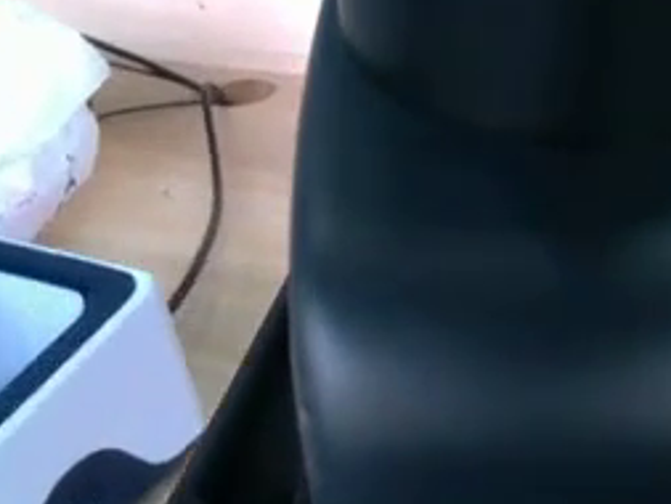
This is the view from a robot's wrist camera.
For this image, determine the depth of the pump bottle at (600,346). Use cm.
about 5.0 centimetres
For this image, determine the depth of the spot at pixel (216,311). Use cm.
about 38.9 centimetres
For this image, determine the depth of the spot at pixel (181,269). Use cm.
about 41.9 centimetres
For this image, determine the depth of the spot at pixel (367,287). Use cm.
about 5.3 centimetres
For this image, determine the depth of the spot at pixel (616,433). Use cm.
about 5.1 centimetres
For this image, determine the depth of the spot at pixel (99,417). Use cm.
about 26.8 centimetres
